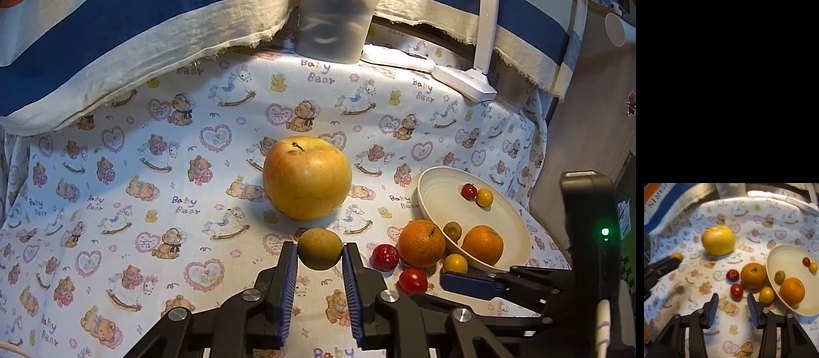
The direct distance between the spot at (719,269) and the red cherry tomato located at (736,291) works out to 0.080 metres.
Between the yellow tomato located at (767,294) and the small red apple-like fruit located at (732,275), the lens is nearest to the yellow tomato.
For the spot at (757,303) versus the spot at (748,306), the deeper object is the spot at (748,306).
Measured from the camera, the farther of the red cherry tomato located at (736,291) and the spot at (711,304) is the red cherry tomato located at (736,291).
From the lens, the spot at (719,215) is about 0.194 metres away.
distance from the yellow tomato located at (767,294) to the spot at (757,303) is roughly 0.041 metres
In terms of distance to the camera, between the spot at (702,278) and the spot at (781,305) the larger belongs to the spot at (702,278).
